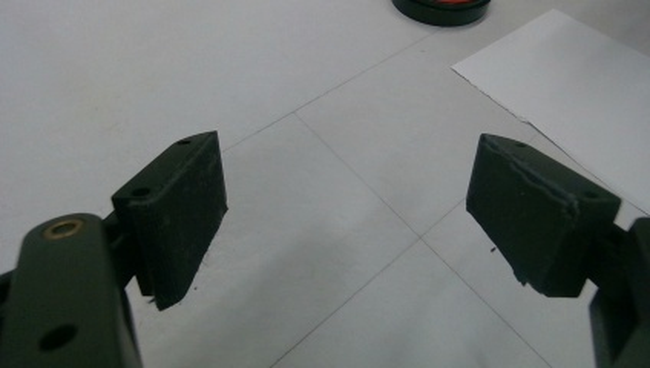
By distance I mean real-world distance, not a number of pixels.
Operator: Report the point-to-point distance between pixel (x=399, y=28) and pixel (x=321, y=94). Tell me briefly.
Robot: Best guess: 0.081 meters.
Operator: Camera-to-pixel (x=428, y=299) range? Tell me briefly.
Robot: About 0.130 meters.
Operator: Depth of pixel (x=34, y=62) from the viewer? Tell me briefly.
Robot: 0.196 meters.
Operator: Guess how far pixel (x=345, y=85) is from the lens. Tell me briefly.
Robot: Roughly 0.192 meters.
